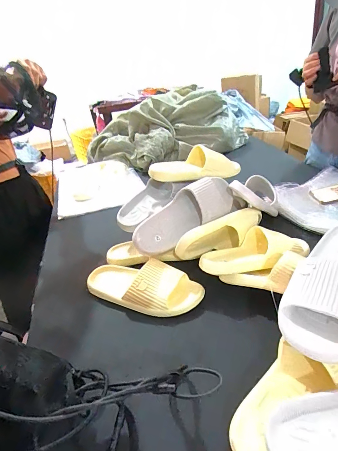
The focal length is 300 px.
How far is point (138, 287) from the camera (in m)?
0.603
